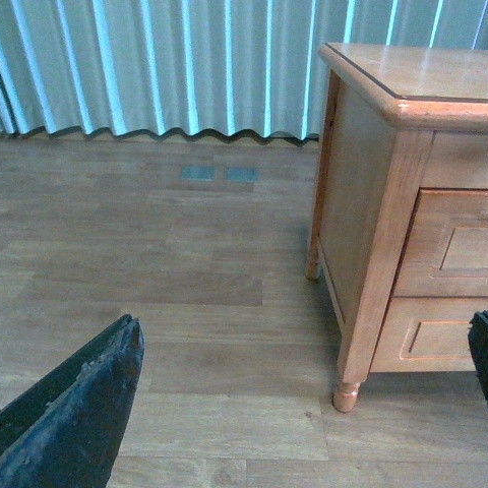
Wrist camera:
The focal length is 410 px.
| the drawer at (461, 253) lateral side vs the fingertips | Right. |
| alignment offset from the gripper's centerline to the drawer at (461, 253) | Right: 23.0 cm; down: 18.1 cm. |
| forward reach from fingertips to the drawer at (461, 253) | 34.1 cm. |
